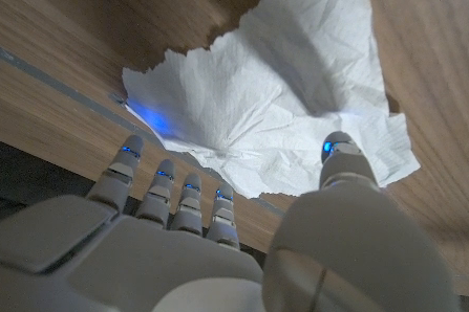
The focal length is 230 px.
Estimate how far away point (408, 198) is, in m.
0.232
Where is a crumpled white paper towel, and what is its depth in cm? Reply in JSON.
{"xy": [263, 90], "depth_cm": 15.4}
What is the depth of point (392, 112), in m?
0.146
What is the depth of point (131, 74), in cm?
16.9
